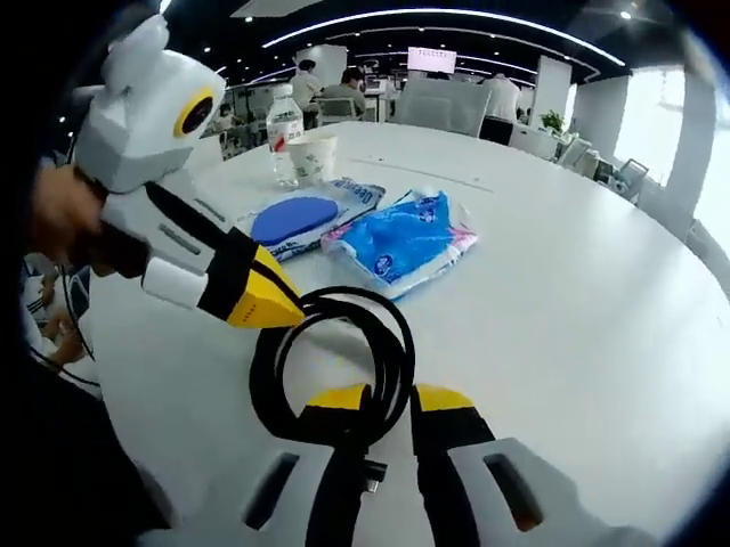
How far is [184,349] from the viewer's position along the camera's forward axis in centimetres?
15.1

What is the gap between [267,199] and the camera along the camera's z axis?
1.119ft

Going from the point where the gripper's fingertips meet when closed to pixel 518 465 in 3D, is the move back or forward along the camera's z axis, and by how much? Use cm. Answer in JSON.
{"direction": "back", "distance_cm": 8.3}

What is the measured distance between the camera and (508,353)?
0.17 m

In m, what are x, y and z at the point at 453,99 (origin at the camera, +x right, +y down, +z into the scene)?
(0.312, -0.825, 0.858)

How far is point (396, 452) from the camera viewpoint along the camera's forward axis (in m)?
0.12

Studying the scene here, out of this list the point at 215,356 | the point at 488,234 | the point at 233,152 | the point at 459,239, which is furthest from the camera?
the point at 233,152

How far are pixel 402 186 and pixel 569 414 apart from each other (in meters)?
0.38

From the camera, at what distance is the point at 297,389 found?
14.4 centimetres

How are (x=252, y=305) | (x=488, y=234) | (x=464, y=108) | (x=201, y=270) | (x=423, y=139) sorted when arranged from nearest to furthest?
1. (x=201, y=270)
2. (x=252, y=305)
3. (x=488, y=234)
4. (x=423, y=139)
5. (x=464, y=108)

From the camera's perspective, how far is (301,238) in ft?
0.83

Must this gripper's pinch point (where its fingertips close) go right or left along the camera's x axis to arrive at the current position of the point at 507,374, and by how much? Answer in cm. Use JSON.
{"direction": "right", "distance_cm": 8.0}

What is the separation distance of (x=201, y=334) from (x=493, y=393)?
0.796 feet

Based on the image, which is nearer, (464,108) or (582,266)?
(582,266)

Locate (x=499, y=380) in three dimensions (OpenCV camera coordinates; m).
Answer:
(0.084, 0.075, 0.154)

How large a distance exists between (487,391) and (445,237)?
155 mm

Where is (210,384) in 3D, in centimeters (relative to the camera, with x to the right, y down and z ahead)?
(-13.3, 8.1, 13.5)

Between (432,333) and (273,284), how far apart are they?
12.1 cm

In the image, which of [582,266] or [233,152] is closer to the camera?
[582,266]

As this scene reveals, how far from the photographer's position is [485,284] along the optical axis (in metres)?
0.22

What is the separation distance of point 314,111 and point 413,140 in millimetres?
3085

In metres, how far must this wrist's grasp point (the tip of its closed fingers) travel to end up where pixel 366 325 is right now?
0.05

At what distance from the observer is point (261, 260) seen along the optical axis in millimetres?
138

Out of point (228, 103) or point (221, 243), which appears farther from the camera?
point (228, 103)

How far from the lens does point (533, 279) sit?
23.1 cm

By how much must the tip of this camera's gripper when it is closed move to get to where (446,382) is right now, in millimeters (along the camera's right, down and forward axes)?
(31, 17, 26)

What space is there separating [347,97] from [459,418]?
304.3 cm
